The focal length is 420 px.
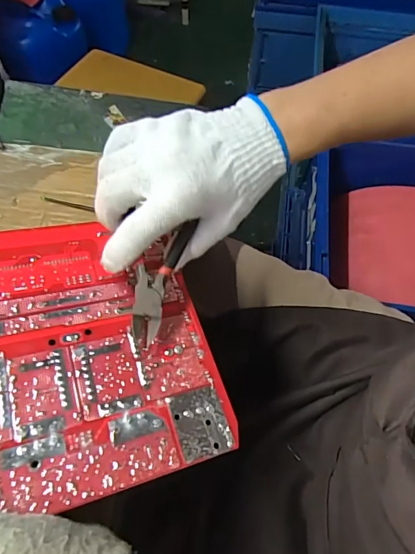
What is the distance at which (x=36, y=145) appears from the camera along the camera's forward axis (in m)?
0.43

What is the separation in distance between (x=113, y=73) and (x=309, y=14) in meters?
0.50

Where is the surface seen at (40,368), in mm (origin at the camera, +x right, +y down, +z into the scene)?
(-106, 58, 272)

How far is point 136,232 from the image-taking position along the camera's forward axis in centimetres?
27.5

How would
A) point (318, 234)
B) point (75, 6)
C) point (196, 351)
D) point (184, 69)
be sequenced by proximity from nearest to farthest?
point (196, 351), point (318, 234), point (75, 6), point (184, 69)

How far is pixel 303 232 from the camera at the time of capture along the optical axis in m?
0.81

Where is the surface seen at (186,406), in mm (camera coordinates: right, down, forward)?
(-13, 85, 281)

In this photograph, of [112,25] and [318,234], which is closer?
[318,234]

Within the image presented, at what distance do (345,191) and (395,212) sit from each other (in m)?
0.11

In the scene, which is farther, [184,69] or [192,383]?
[184,69]

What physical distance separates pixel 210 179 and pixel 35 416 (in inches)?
7.13

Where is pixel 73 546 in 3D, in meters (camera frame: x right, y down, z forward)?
(-0.068, 0.136, 0.218)

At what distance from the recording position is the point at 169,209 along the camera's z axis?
271mm

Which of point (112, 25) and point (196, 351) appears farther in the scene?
point (112, 25)

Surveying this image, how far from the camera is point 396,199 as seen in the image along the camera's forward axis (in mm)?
820

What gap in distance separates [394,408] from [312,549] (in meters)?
0.24

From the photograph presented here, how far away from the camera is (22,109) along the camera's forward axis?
0.46 metres

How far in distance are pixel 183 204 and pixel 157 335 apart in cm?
9.6

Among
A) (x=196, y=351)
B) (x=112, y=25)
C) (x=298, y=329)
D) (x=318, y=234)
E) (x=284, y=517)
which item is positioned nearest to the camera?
(x=196, y=351)

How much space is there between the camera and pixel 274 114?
28.7 cm

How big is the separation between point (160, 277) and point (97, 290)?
2.06 inches

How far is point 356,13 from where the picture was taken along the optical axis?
3.193 ft

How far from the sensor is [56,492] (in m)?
0.24
